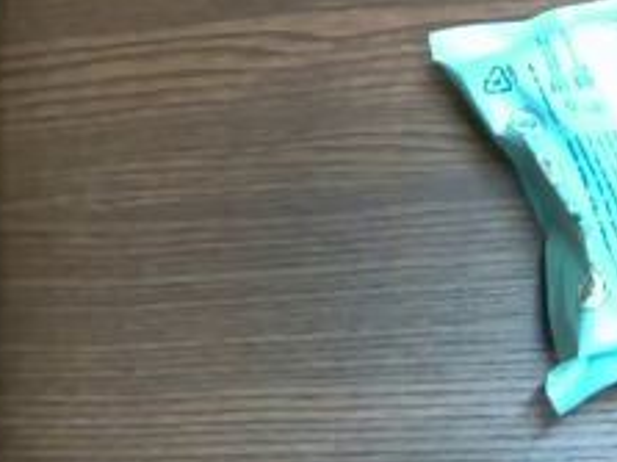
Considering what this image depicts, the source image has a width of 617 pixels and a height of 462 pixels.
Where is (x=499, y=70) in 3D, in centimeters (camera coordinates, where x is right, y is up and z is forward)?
(6.0, 5.1, 27.9)

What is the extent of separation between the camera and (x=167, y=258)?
0.306m

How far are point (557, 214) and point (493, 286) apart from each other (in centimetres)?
3.5

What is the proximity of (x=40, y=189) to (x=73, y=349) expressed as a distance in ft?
0.201

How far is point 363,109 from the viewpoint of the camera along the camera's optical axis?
0.312m

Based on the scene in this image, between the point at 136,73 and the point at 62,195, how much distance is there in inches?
2.08

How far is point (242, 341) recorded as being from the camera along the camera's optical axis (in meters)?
0.292

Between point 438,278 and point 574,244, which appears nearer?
point 574,244

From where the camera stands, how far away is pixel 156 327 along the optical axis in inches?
11.73

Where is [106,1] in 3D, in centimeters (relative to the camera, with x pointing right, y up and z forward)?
(-7.9, 9.0, 34.6)

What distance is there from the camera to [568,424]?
26.7 cm

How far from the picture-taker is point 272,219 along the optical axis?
0.304 m

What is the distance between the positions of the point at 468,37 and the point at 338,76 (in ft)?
0.161

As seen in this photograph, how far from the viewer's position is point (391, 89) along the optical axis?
12.29 inches

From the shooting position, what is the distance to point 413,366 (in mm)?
280

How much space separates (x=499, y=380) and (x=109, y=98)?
0.171 meters

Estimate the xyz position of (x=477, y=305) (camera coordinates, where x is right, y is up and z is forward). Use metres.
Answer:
(0.053, -0.023, 0.282)

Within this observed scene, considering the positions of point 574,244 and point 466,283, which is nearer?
point 574,244

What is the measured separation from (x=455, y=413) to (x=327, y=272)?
60 mm

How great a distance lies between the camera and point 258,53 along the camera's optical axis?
0.326 m
